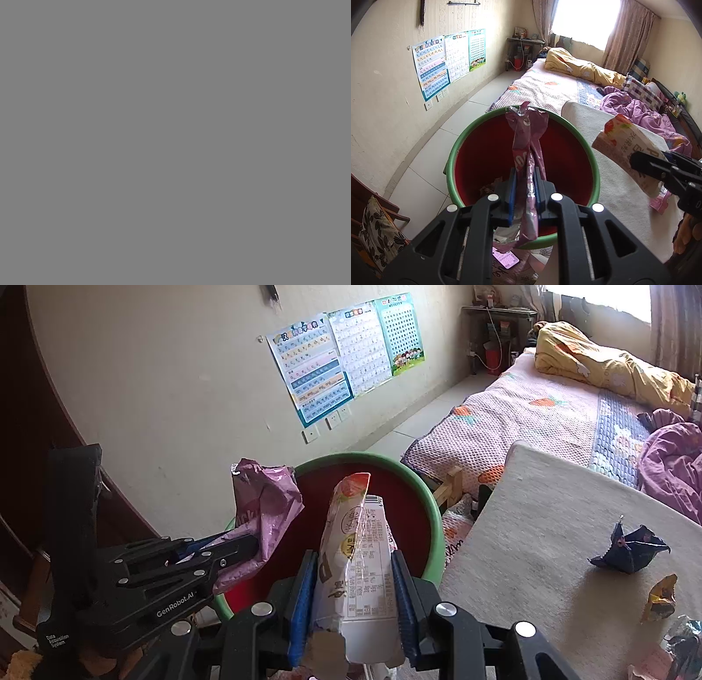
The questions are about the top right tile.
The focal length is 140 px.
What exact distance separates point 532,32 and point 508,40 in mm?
569

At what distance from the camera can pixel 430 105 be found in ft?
3.649

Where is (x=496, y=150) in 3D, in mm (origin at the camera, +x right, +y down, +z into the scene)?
(-64, 30, 290)

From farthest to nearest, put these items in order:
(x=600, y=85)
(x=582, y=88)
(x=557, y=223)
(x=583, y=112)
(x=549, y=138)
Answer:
(x=600, y=85)
(x=582, y=88)
(x=583, y=112)
(x=549, y=138)
(x=557, y=223)

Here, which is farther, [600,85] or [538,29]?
[538,29]

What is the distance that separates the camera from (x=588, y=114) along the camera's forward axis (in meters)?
0.389

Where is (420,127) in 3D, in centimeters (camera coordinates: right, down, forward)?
(-105.1, -9.7, 104.5)

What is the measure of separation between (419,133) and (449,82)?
0.664 meters

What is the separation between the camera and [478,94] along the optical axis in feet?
6.039

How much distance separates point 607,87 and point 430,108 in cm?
195.5

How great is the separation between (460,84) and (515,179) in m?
1.735

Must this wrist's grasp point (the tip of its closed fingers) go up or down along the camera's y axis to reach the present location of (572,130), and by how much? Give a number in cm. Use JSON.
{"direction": "up", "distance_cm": 4.9}

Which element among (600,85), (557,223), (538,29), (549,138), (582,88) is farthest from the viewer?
(538,29)

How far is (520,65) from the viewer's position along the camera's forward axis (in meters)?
2.521

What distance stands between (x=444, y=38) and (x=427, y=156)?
119.1 centimetres

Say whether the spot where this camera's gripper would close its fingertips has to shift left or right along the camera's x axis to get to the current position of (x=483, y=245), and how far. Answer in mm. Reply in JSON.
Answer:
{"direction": "left", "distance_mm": 18}

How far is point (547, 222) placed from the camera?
0.063 meters

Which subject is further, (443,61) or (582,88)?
(582,88)

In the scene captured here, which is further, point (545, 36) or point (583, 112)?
point (545, 36)

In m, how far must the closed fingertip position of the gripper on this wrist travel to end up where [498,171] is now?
0.227

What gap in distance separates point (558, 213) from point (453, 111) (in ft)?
5.747

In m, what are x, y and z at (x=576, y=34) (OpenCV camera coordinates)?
(1.022, -2.049, 1.978)

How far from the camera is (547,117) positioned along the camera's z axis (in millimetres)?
119

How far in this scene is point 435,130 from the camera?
50.13 inches

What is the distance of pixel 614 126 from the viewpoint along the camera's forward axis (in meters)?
0.115

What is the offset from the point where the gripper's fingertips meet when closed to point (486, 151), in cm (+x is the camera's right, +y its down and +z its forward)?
(-8.0, -0.5, 14.1)

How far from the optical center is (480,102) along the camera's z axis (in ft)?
5.675
